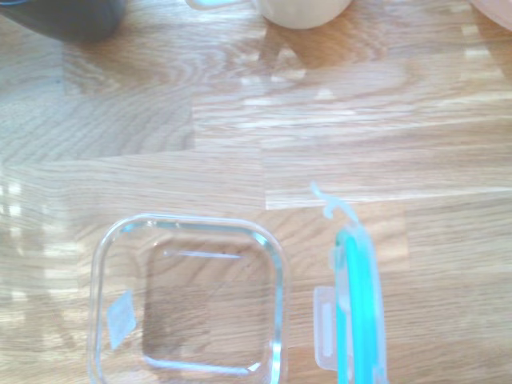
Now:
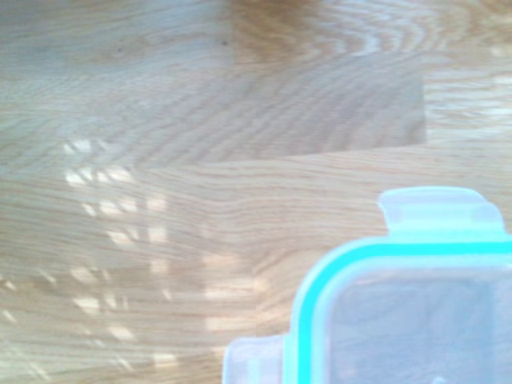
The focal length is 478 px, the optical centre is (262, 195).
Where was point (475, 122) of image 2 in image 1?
[230, 133]
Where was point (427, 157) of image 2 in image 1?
[195, 158]
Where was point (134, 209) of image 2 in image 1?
[1, 193]
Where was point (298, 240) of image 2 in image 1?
[106, 216]
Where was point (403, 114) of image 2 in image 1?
[178, 128]
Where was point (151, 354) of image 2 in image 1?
[10, 291]
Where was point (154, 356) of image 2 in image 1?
[12, 293]
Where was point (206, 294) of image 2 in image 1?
[45, 253]
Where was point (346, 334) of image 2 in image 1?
[135, 282]
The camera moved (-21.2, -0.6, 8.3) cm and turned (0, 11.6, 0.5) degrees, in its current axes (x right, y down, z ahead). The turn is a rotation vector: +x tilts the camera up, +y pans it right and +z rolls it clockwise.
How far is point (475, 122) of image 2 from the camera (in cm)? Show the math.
In image 1: (230, 133)
Lens distortion: small
Corrected for the turn = (230, 133) rotated by (0, -11.6, -0.5) degrees = (129, 132)
Disparity in x = 129 - 475 = -346 px
Pixels from centre = 129 - 262 = -133 px
Depth = (focal length * move right - pixels from centre * move ahead) / disparity = (478 * (-21.2) - (-133) * 8.3) / (-346) = (-10133.6 - (-1103.9)) / (-346) = -9029.7 / (-346) = 26.1 cm
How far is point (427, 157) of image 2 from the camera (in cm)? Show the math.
In image 1: (195, 158)
Lens distortion: small
Corrected for the turn = (195, 158) rotated by (0, -11.6, -0.5) degrees = (92, 157)
Disparity in x = 92 - 427 = -335 px
Pixels from centre = 92 - 262 = -170 px
Depth = (focal length * move right - pixels from centre * move ahead) / disparity = (478 * (-21.2) - (-170) * 8.3) / (-335) = (-10133.6 - (-1411)) / (-335) = -8722.6 / (-335) = 26.0 cm
